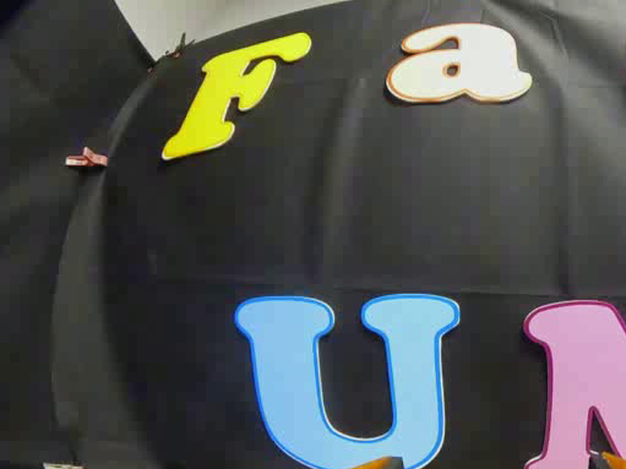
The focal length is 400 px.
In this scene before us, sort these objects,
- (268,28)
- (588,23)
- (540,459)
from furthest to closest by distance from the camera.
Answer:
(268,28), (588,23), (540,459)

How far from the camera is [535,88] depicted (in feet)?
1.584

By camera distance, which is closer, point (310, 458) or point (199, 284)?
point (310, 458)

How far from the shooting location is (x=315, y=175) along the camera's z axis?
58.9 cm

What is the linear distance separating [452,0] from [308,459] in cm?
92.4

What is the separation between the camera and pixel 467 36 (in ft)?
1.860

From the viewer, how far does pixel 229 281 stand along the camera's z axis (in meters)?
0.615

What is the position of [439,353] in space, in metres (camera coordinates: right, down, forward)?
(0.154, 0.172, 0.459)

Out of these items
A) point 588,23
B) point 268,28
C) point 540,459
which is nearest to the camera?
point 540,459

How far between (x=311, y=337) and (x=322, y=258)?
4.83 inches

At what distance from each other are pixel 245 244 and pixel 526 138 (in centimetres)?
44.6

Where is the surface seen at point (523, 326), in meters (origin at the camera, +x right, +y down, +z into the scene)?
(0.255, 0.129, 0.418)

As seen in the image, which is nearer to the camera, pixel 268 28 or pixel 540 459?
pixel 540 459

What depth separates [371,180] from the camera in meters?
0.548

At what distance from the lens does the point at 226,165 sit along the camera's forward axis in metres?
0.670

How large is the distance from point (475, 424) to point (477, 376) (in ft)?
0.255

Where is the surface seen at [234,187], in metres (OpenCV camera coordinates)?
(-0.136, -0.087, 0.649)

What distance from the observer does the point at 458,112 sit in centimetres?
52.0

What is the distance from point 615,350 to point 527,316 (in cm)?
13.1

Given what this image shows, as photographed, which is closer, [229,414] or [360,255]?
[360,255]

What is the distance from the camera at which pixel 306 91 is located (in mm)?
644

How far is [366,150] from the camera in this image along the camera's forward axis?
22.20 inches

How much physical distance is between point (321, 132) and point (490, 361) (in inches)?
17.86
